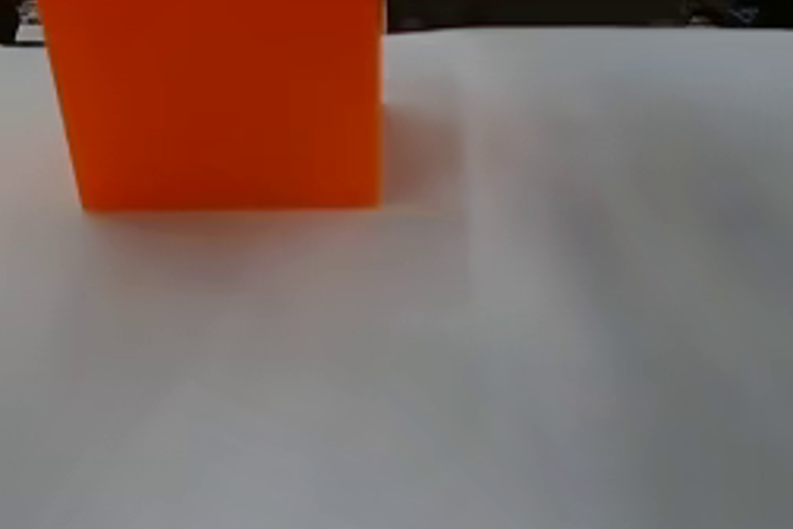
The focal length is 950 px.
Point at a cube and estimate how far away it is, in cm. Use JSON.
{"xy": [212, 86], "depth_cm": 15.4}
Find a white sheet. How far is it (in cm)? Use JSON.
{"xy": [306, 483], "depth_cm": 11.2}
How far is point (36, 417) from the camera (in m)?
0.125
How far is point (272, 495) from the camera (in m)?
0.111
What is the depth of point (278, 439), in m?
0.119
